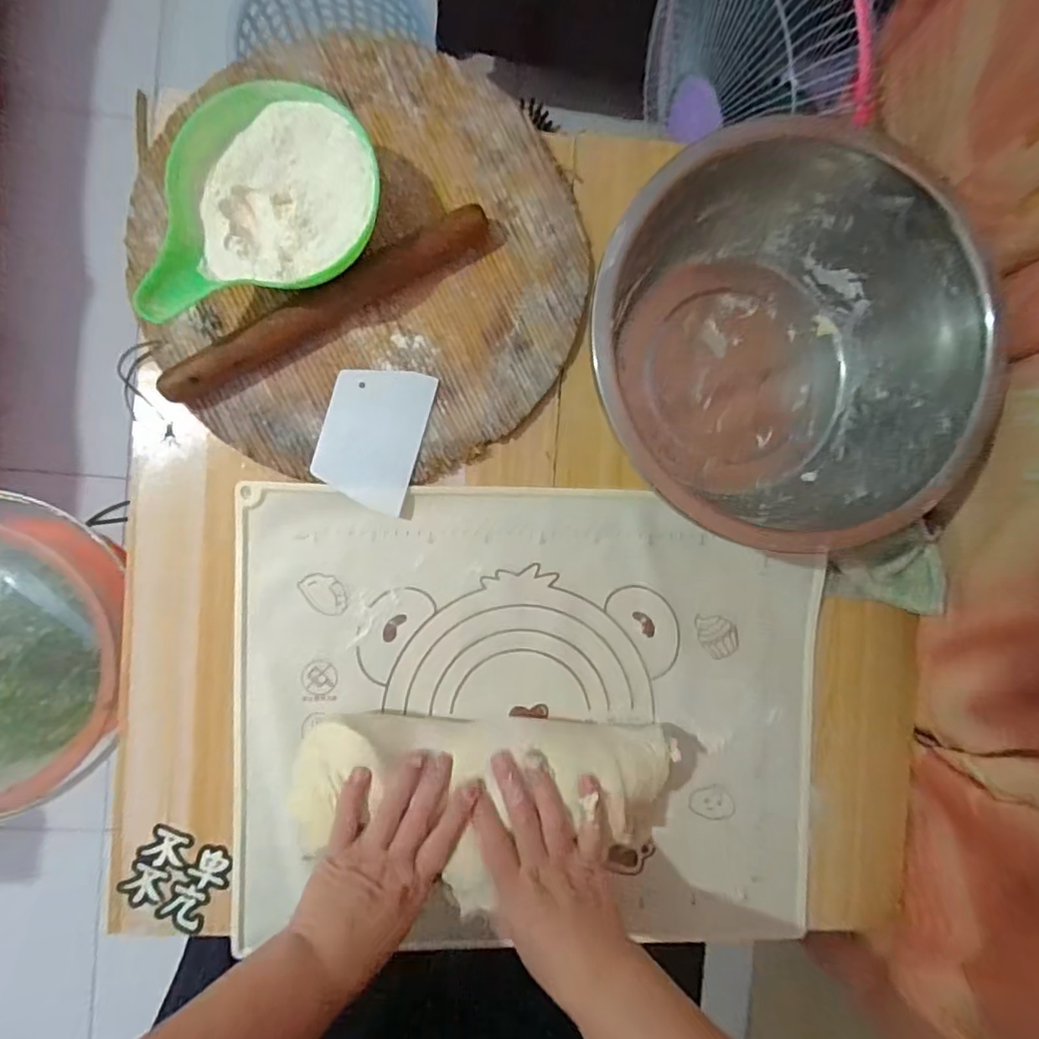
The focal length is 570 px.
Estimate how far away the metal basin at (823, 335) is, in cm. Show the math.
Endpoints: (796, 115), (799, 555)
Actual size ≈ 34.2 cm
Size in pixels = sqrt((799 - 796)^2 + (555 - 115)^2) = 440 px
Distance from the camera = focal length * actual size / size in pixels = 570 * 34.2 / 440 = 44.3 cm
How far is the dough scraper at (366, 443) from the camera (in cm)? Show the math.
Endpoints: (413, 371), (370, 510)
Actual size ≈ 12.0 cm
Size in pixels = sqrt((413 - 370)^2 + (510 - 371)^2) = 145 px
Distance from the camera = focal length * actual size / size in pixels = 570 * 12.0 / 145 = 47.2 cm
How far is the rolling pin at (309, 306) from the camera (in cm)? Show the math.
Endpoints: (164, 396), (488, 219)
Actual size ≈ 29.3 cm
Size in pixels = sqrt((488 - 164)^2 + (396 - 219)^2) = 369 px
Distance from the camera = focal length * actual size / size in pixels = 570 * 29.3 / 369 = 45.3 cm
